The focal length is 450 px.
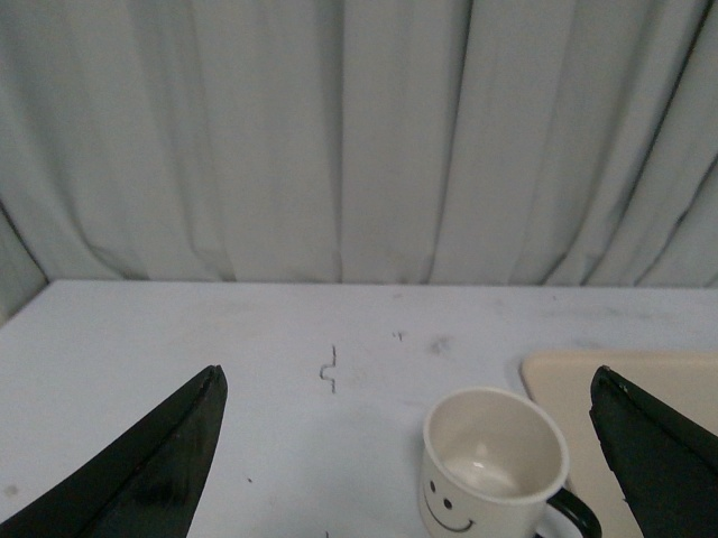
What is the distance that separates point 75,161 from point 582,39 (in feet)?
1.817

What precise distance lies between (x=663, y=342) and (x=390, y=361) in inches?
12.78

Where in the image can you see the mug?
(490, 472)

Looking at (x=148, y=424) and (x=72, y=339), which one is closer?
(x=148, y=424)

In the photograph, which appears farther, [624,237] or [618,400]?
[624,237]

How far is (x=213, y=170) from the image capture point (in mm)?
504

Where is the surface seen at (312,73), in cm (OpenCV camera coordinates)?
(-4.6, -20.1, 44.2)

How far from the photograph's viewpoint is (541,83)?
44.3 centimetres

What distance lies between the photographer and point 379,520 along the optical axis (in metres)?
0.337

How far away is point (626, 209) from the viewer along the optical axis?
53.7cm

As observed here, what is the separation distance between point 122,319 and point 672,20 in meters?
0.661

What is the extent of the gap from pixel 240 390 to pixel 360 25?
0.369 m

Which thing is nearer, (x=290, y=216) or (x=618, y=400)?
(x=618, y=400)

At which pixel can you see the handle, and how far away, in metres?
[572,515], 0.270 metres

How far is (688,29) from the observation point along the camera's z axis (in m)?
0.418

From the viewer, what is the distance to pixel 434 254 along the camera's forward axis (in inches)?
22.67

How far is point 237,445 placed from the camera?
1.289 ft

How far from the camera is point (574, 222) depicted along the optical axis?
0.552 metres

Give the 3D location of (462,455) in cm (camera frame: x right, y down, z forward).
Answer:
(8.9, 15.3, 37.9)
